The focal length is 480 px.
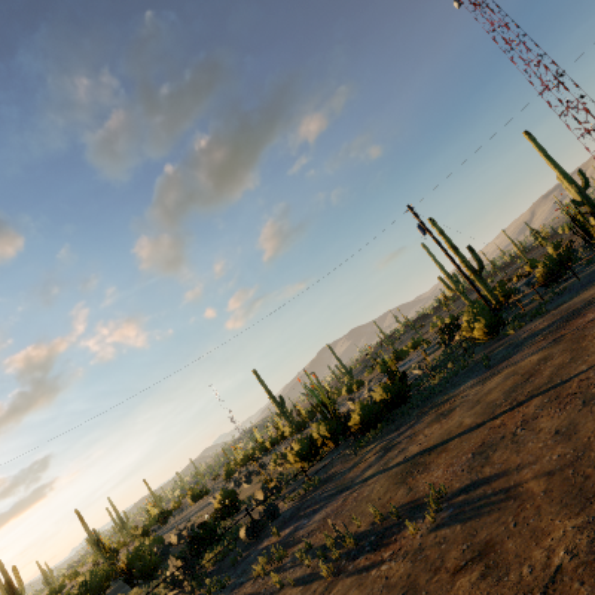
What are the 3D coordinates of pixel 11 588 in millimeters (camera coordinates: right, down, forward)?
(-23877, 24523, 41706)

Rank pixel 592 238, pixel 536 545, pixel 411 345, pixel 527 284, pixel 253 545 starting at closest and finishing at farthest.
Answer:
pixel 536 545, pixel 253 545, pixel 592 238, pixel 527 284, pixel 411 345

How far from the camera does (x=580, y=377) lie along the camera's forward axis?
9679 millimetres

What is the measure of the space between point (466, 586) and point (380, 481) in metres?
7.60

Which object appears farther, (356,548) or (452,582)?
(356,548)

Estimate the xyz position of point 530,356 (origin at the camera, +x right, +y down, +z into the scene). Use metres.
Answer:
(7.57, 1.92, 14.95)

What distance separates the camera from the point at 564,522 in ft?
18.0

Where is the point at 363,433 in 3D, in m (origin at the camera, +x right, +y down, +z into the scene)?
(3.02, 6.06, 20.98)

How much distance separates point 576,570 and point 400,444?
11.4m

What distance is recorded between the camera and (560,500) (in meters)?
6.02

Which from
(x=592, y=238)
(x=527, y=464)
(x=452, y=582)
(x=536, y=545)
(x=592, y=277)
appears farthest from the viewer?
(x=592, y=238)

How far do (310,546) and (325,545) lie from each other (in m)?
0.56

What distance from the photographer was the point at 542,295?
2722 centimetres

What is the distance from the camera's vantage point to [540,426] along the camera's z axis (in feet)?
28.7

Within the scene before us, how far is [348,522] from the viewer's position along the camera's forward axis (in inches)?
457

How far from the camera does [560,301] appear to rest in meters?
21.4

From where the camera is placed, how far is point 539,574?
16.3 feet

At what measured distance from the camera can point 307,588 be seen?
9.43m

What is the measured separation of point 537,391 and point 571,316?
7213mm

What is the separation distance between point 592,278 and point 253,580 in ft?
62.9

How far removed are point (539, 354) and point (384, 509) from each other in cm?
720

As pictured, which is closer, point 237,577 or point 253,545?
point 237,577

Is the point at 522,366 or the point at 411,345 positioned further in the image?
the point at 411,345
